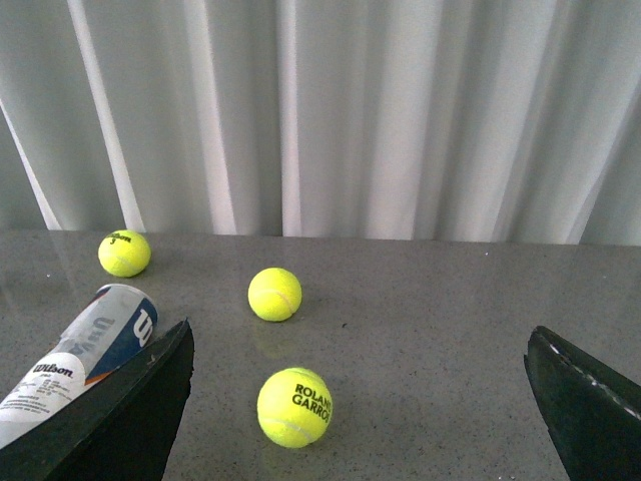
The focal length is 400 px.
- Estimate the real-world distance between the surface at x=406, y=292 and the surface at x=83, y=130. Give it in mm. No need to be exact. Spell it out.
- five hundred eighty-two millimetres
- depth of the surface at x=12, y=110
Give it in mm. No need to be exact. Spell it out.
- five hundred ninety-four millimetres
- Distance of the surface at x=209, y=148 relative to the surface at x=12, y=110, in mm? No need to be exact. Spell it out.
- two hundred ninety-three millimetres
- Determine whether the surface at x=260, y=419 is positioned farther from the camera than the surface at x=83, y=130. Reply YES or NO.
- NO
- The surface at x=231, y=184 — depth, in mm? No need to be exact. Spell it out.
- six hundred sixty-two millimetres
